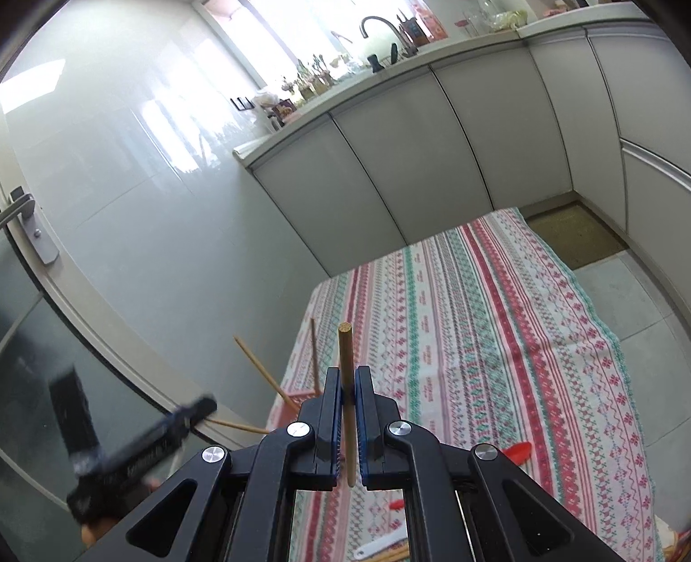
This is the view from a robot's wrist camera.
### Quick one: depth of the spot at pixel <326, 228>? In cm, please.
119.0 centimeters.

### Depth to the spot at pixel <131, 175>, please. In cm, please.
55.9 centimeters.

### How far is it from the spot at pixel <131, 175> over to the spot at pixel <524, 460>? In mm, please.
1007 millimeters.

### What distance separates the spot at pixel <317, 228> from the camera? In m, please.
1.197 meters.

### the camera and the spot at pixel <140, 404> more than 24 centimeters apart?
Yes.

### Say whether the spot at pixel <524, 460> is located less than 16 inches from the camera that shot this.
Yes.

